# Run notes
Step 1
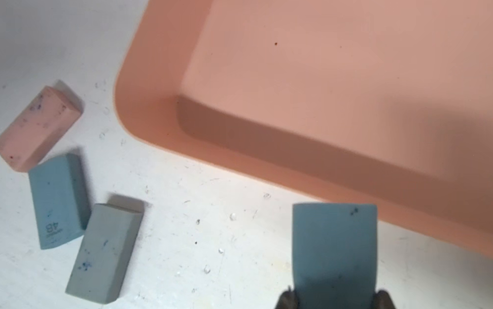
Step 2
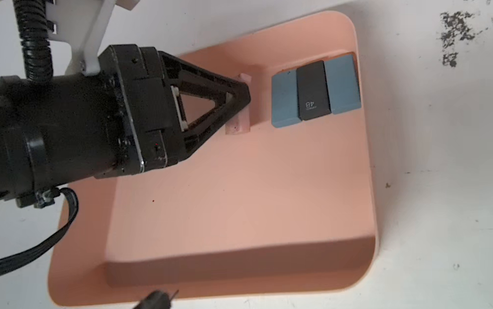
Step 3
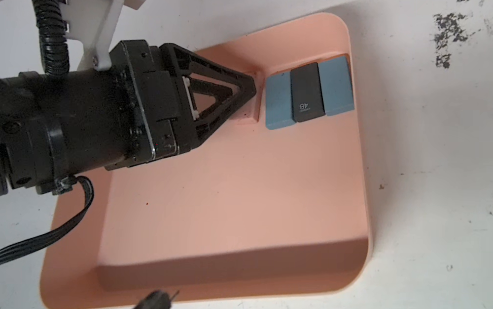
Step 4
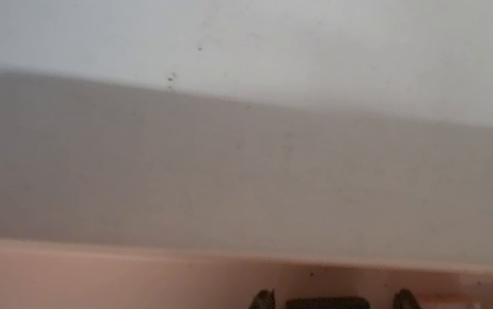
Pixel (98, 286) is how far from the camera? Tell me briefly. Approximately 112mm.
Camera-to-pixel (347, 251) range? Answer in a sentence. It's roughly 106mm from the lens.
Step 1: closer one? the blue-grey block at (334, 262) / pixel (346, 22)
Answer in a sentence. The blue-grey block at (334, 262) is nearer the lens.
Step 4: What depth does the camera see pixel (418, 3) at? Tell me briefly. About 115mm.
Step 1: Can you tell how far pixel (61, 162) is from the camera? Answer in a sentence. The depth is 227mm.
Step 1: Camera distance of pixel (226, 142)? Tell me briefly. About 205mm from the camera.
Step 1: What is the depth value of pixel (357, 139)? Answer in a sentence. It's roughly 181mm from the lens.
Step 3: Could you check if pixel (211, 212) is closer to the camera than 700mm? Yes.
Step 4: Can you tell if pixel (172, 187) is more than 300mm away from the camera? No.
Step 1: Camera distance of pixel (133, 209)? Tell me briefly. Roughly 219mm.
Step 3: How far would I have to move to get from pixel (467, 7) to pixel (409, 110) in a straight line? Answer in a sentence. My estimate is 94mm.
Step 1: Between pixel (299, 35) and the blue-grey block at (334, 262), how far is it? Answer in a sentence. My estimate is 144mm.
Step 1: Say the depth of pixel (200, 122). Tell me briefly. 213mm.
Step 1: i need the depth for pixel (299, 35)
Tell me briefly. Approximately 199mm.
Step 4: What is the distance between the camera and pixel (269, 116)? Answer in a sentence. It's about 115mm away.
